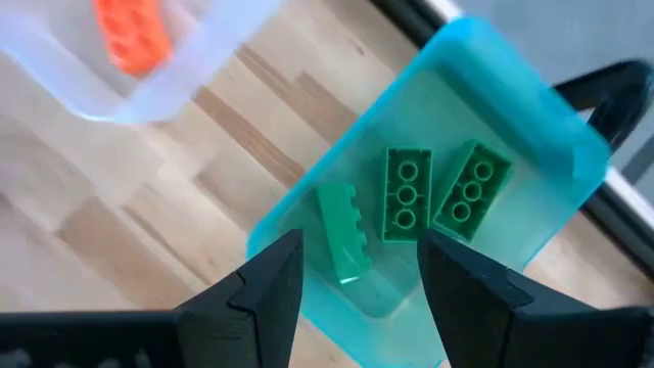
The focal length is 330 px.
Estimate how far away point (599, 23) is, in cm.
25.7
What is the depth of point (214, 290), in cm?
6.7
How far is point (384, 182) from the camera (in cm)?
21.9
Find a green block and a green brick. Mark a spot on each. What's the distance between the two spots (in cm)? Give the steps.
Green block: at (407, 183), depth ≈ 22.5 cm
Green brick: at (341, 215), depth ≈ 20.9 cm
Offset across the image ≈ 4.9 cm
Depth offset = 22.5 − 20.9 = 1.6 cm
Distance = √(offset across the image² + depth offset²) = √(4.9² + 1.6²) = 5.2 cm
